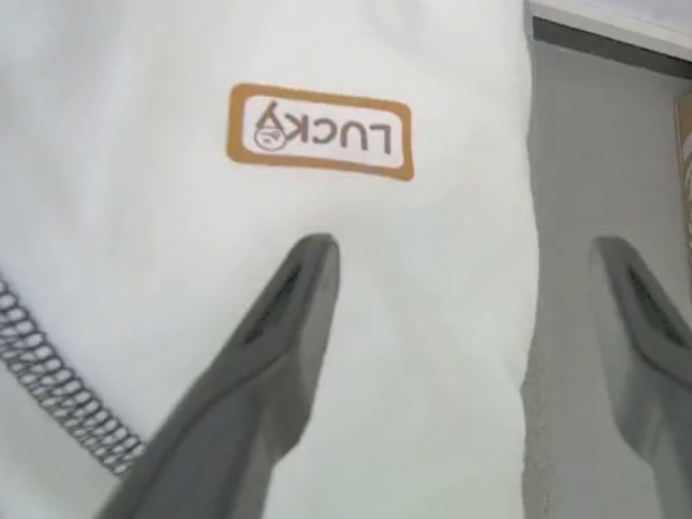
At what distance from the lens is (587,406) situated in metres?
0.60

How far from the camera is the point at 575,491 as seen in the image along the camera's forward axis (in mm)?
589

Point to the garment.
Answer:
(147, 23)

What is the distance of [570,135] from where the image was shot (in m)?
0.64

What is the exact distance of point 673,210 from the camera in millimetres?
675

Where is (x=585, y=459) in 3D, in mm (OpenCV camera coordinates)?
(212, 179, 592)

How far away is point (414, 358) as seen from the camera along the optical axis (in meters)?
0.16

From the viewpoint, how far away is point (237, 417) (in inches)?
3.17

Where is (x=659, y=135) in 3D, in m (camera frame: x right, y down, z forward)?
(0.341, -0.133, 0.679)

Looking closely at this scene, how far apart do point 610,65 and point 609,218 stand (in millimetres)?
172

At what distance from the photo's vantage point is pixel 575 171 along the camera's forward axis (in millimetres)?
632

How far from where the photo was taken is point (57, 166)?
14.1cm

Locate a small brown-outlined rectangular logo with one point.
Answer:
(319, 131)
